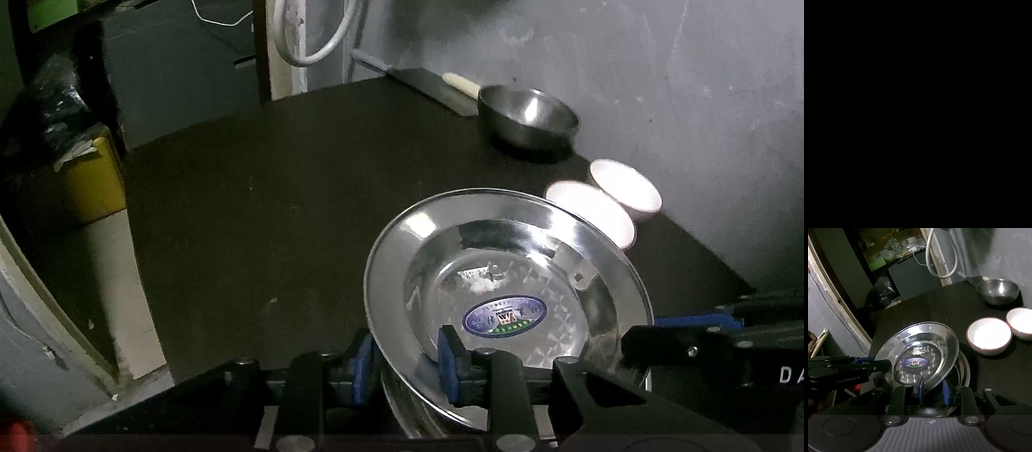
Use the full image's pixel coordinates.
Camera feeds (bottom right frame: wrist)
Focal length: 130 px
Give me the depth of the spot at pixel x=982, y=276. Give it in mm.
about 479 mm
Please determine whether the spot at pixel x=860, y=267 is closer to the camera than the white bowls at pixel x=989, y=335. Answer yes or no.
no
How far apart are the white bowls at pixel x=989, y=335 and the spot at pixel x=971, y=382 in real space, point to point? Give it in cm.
about 9.7 cm
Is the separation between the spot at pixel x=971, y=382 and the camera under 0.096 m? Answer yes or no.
no
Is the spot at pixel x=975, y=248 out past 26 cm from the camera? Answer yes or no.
yes
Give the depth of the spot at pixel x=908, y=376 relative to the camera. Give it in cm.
about 19.2 cm
